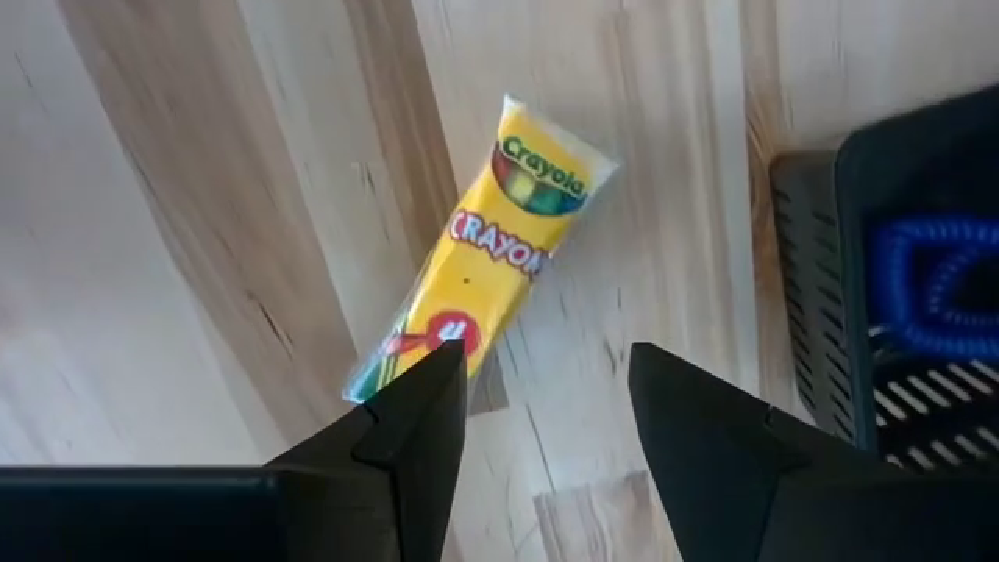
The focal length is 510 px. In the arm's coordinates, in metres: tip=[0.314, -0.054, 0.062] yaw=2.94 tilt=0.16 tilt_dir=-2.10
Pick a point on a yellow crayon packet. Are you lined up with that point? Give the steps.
Yellow crayon packet: at (481, 248)
Going straight down, the gripper lands at: (525, 311)
Offset right in the picture ≈ -0.014 m
Offset up in the picture ≈ 0.025 m
Picture right, in the arm's axes = (cos(yaw), sin(yaw)) = (cos(2.94), sin(2.94)) = (-0.980, 0.200)
Picture up, in the arm's axes = (-sin(yaw), cos(yaw)) = (-0.200, -0.980)
Move = offset right × picture right + offset up × picture up = -0.014 × (-0.980, 0.200) + 0.025 × (-0.200, -0.980) = (0.009, -0.027) m
Goal = tip + move = (0.314, -0.054) + (0.009, -0.027) = (0.323, -0.081) m
Distance to move = √(0.009² + (-0.027)²) = 0.028 m
Lined up (within 0.02 m)? 0.028 ≥ 0.02, so no
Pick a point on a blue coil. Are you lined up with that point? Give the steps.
Blue coil: at (929, 273)
Going straight down, the gripper lands at: (525, 311)
Offset right in the picture ≈ 0.127 m
Offset up in the picture ≈ 0.013 m
Picture right, in the arm's axes = (cos(yaw), sin(yaw)) = (cos(2.94), sin(2.94)) = (-0.980, 0.200)
Picture up, in the arm's axes = (-sin(yaw), cos(yaw)) = (-0.200, -0.980)
Move = offset right × picture right + offset up × picture up = 0.127 × (-0.980, 0.200) + 0.013 × (-0.200, -0.980) = (-0.127, 0.013) m
Goal = tip + move = (0.314, -0.054) + (-0.127, 0.013) = (0.187, -0.041) m
Distance to move = √((-0.127)² + 0.013²) = 0.128 m
Lined up (within 0.02 m)? 0.128 ≥ 0.02, so no
